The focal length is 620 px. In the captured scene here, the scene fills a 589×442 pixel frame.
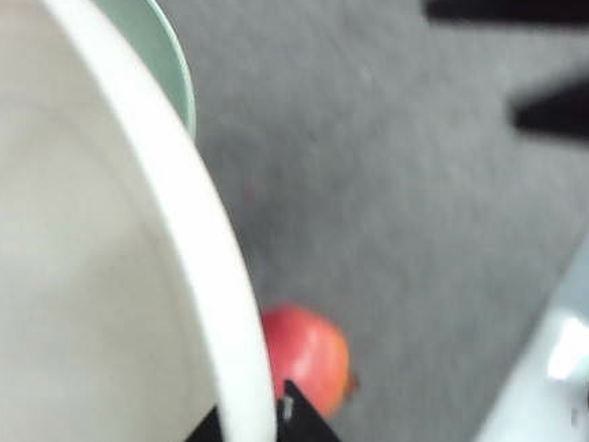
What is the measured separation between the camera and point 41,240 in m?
0.177

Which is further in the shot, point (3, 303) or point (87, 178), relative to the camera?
point (3, 303)

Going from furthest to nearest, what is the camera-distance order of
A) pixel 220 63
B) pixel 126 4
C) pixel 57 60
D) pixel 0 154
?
pixel 220 63 → pixel 126 4 → pixel 0 154 → pixel 57 60

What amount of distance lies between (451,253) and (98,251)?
41.4 centimetres

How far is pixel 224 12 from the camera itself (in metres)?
0.624

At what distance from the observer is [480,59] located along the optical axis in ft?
2.189

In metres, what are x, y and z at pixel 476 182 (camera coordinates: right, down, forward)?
(0.166, -0.035, 0.579)

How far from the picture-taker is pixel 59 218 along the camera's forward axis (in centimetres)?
17.0

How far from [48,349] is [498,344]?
1.296 ft

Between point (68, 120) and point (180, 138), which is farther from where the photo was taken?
point (68, 120)

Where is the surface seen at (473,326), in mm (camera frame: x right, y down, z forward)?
(143, 85, 500)

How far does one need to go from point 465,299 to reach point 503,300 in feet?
0.111

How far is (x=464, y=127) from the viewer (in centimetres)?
61.2

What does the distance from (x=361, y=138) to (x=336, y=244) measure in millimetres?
119

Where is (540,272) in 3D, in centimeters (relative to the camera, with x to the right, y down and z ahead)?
(21.0, 4.4, 54.2)

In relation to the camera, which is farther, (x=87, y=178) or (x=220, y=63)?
(x=220, y=63)

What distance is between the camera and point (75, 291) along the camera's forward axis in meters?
0.174

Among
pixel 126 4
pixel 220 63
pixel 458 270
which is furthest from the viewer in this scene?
pixel 220 63

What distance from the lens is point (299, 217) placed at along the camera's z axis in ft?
1.701

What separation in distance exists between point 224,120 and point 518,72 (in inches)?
12.67

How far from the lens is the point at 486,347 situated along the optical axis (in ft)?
1.618

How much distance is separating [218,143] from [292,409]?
0.444 m

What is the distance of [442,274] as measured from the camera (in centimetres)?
52.0
